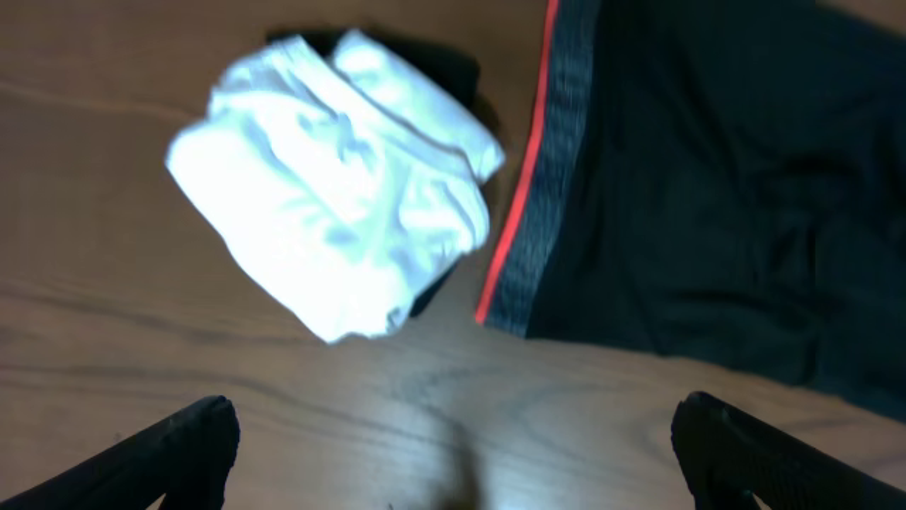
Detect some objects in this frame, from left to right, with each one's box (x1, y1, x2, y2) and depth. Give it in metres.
white crumpled cloth: [167, 31, 504, 341], 0.337 m
dark cloth: [486, 0, 906, 419], 0.393 m

